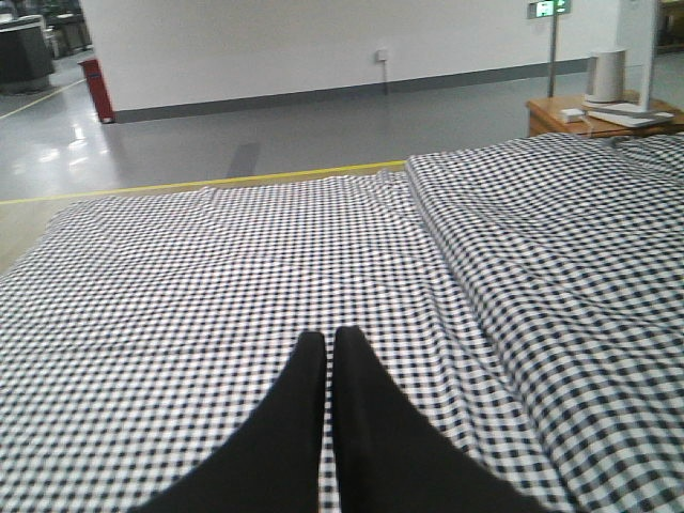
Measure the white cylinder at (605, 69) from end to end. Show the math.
Actual size ≈ 17.6 cm
Endpoints: (604, 102), (606, 49)
Apparent size = sqrt((606 - 604)^2 + (102 - 49)^2) = 53 px
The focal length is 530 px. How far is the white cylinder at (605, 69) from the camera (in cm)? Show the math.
Depth = focal length * actual size / apparent size = 530 * 17.6 / 53 = 176.0 cm
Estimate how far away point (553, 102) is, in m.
1.975
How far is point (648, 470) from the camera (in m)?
0.491
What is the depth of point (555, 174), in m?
1.158
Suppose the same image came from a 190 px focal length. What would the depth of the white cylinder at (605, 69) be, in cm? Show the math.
Depth = focal length * actual size / apparent size = 190 * 17.6 / 53 = 63.1 cm
